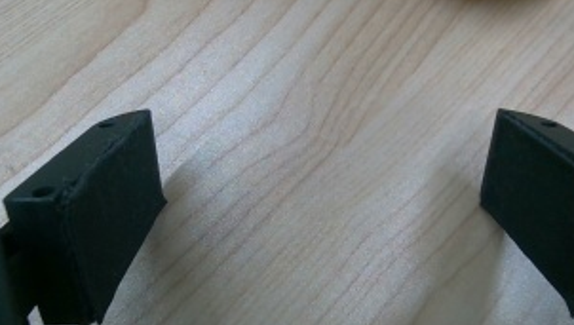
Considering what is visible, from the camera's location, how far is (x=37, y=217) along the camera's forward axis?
6.2cm

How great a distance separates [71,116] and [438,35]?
0.107 metres

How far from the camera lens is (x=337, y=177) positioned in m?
0.105

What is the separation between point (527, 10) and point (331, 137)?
78mm

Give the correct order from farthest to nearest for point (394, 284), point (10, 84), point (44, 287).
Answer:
point (10, 84) > point (394, 284) > point (44, 287)

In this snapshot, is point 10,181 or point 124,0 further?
point 124,0

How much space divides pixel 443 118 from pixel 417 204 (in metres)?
0.026

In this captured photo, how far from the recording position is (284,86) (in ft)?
0.377

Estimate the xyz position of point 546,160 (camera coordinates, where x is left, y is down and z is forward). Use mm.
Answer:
(-47, 0, 73)

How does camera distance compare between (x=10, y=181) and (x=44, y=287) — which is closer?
(x=44, y=287)

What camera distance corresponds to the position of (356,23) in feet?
0.403

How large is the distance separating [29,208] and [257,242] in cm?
5.0

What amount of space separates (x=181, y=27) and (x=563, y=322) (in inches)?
4.91

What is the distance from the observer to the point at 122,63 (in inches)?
4.65

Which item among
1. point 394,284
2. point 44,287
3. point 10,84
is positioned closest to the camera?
point 44,287

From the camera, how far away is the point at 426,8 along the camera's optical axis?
0.125 metres

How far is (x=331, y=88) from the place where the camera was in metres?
0.115

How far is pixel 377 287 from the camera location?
9.5cm

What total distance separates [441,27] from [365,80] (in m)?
0.031

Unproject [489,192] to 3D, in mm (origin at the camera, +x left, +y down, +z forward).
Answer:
(-48, 7, 97)

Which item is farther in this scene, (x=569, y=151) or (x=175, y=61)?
(x=175, y=61)

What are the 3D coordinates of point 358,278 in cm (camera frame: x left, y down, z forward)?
(-1.7, 2.7, 9.6)

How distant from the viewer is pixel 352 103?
0.370 ft
